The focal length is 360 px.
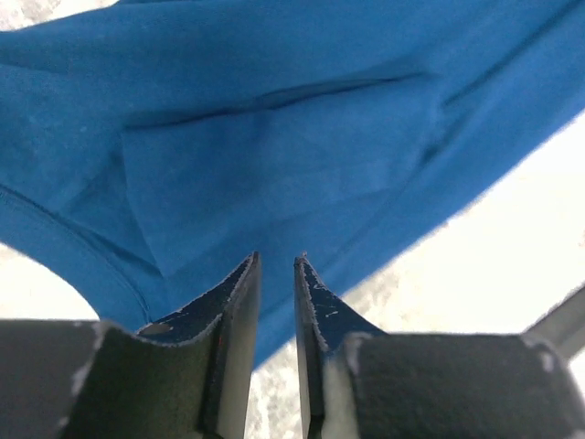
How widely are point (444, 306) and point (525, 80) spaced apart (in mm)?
196

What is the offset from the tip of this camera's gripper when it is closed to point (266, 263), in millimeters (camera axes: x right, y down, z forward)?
(-9, 8, 69)

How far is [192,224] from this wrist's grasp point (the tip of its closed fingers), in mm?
63

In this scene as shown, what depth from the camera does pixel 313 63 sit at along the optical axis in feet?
0.623

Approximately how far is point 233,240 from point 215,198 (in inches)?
1.18

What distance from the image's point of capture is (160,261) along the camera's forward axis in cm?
19.1

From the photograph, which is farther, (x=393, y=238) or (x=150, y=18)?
(x=393, y=238)

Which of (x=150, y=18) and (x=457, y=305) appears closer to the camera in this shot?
(x=150, y=18)

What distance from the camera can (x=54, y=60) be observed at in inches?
5.58

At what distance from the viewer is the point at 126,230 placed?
0.187 m

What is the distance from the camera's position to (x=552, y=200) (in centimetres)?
33.4

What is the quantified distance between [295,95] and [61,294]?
0.544 feet

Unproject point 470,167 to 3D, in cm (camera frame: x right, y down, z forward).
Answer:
(12.9, -3.9, 25.6)

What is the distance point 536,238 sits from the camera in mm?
345

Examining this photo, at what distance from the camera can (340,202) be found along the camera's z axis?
0.720 feet

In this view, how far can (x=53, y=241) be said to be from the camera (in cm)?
17.7

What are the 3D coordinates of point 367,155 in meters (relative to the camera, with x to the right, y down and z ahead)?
(0.044, -0.038, 0.205)

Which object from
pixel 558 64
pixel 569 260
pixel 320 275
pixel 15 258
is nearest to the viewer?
pixel 15 258

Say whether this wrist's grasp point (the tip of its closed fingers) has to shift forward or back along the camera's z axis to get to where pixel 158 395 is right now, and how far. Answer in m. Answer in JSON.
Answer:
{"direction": "back", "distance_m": 0.105}

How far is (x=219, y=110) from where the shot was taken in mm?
179

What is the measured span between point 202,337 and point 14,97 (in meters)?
0.140

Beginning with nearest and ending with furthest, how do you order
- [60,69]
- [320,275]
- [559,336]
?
1. [60,69]
2. [320,275]
3. [559,336]

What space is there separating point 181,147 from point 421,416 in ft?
0.539

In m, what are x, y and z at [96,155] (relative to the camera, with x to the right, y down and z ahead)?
(-0.090, -0.031, 0.165)

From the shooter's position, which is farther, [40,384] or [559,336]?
[559,336]

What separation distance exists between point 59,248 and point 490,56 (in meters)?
0.286

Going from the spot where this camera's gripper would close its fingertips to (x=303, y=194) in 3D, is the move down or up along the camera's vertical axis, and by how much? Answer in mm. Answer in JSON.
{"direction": "up", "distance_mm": 33}
